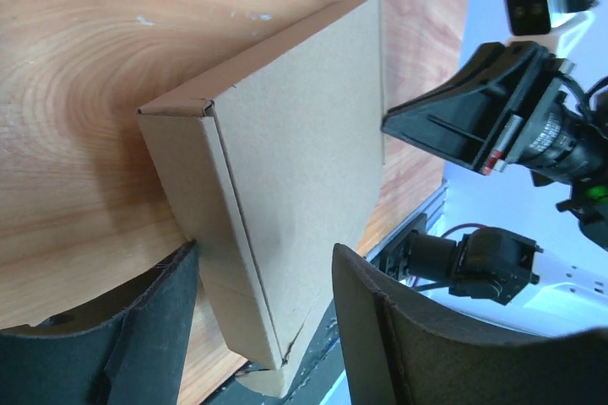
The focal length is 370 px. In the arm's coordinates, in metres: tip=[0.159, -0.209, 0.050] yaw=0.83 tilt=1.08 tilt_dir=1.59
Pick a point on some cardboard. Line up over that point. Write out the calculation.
Cardboard: at (263, 135)
Where the gripper would land: (264, 248)
Offset right in the picture ≈ -0.004 m
Offset up in the picture ≈ 0.045 m
Picture right, in the arm's axes = (cos(yaw), sin(yaw)) = (cos(0.83), sin(0.83)) = (0.675, 0.738)
Picture up, in the arm's axes = (-sin(yaw), cos(yaw)) = (-0.738, 0.675)
Move = offset right × picture right + offset up × picture up = -0.004 × (0.675, 0.738) + 0.045 × (-0.738, 0.675) = (-0.036, 0.027) m
Target = tip + move = (0.159, -0.209) + (-0.036, 0.027) = (0.123, -0.182) m
Length of the move = √((-0.036)² + 0.027²) = 0.045 m
Lined up already (within 0.02 m)? 0.045 ≥ 0.02, so no
